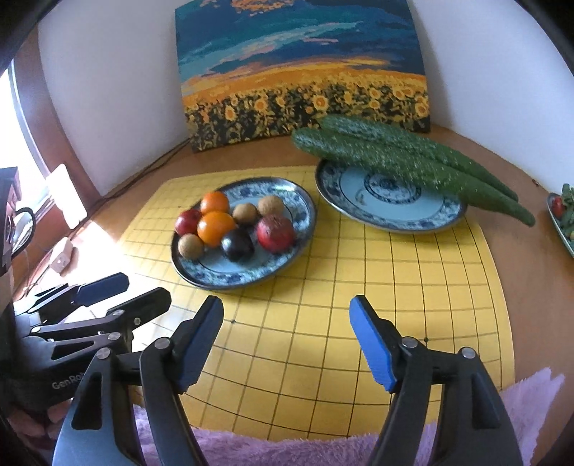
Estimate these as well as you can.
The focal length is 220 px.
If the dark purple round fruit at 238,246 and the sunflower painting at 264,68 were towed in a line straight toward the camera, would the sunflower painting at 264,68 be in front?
no

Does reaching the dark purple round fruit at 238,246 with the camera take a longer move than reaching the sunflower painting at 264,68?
no

